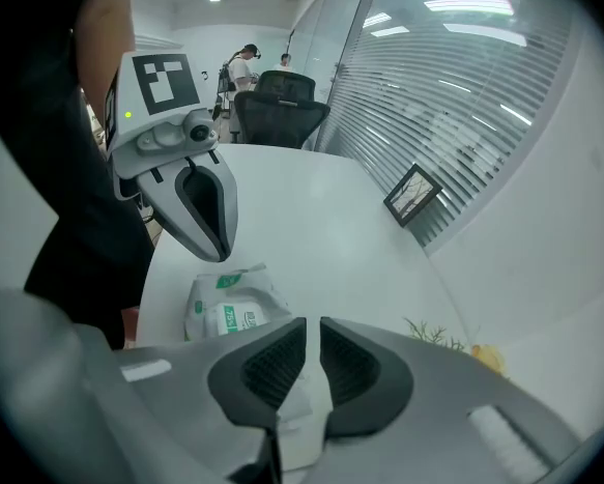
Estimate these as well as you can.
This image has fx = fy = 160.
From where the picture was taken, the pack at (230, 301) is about 0.179 m away.
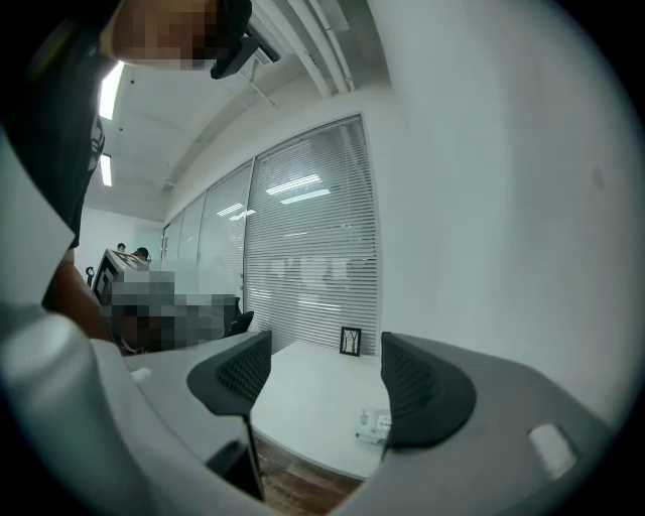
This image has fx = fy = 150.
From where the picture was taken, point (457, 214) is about 0.632 m away.
